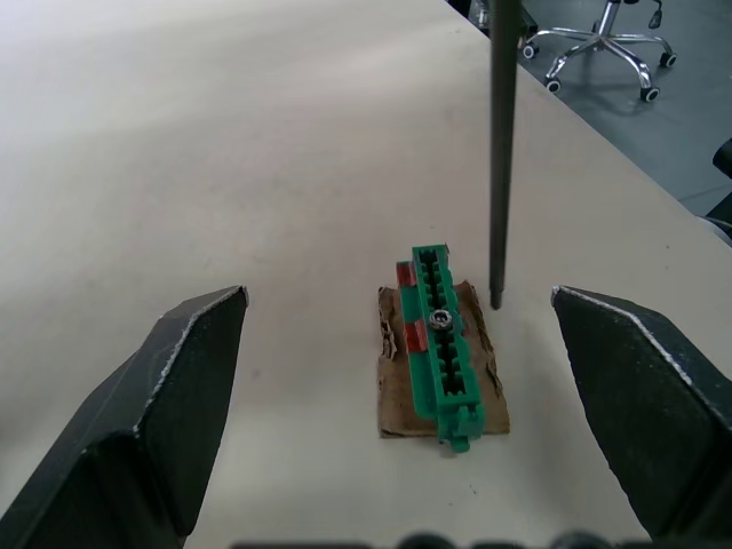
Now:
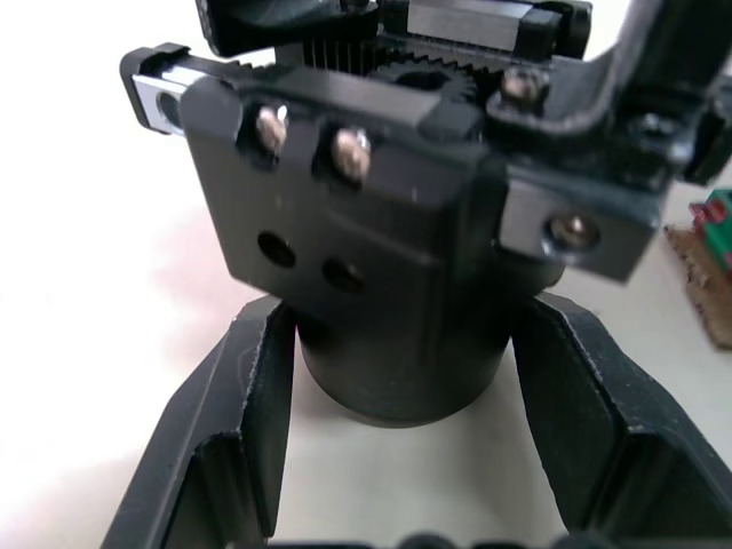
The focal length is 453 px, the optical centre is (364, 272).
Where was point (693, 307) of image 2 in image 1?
[378, 381]
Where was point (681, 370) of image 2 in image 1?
[335, 466]
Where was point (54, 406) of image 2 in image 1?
out of view
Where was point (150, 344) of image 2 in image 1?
out of view
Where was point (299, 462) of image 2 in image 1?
out of view
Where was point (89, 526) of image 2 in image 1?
out of view
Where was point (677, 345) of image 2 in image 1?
[344, 435]
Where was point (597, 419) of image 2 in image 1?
on the gripper
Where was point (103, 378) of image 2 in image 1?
out of view
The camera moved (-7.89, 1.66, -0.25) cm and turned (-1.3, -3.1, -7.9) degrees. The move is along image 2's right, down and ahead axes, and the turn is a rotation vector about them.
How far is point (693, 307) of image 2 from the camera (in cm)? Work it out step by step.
Match in image 1: (378, 381)
Lens distortion: small
Corrected for the turn = (378, 381) rotated by (1.3, 3.1, 7.9) degrees = (388, 373)
Parallax in x = 388 − 693 = -305 px
Pixels from centre = 388 − 364 = 24 px
Depth = (focal length × move right − pixels from centre × move ahead) / parallax = (453 × (-7.89) − 24 × (-0.25)) / (-305) = (-3574.17 − (-6)) / (-305) = -3568.17 / (-305) = 11.7 cm
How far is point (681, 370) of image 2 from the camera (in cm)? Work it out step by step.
Match in image 1: (335, 466)
Lens distortion: small
Corrected for the turn = (335, 466) rotated by (1.3, 3.1, 7.9) degrees = (334, 449)
Parallax in x = 334 − 681 = -347 px
Pixels from centre = 334 − 364 = -30 px
Depth = (focal length × move right − pixels from centre × move ahead) / parallax = (453 × (-7.89) − (-30) × (-0.25)) / (-347) = (-3574.17 − 7.5) / (-347) = -3581.67 / (-347) = 10.3 cm
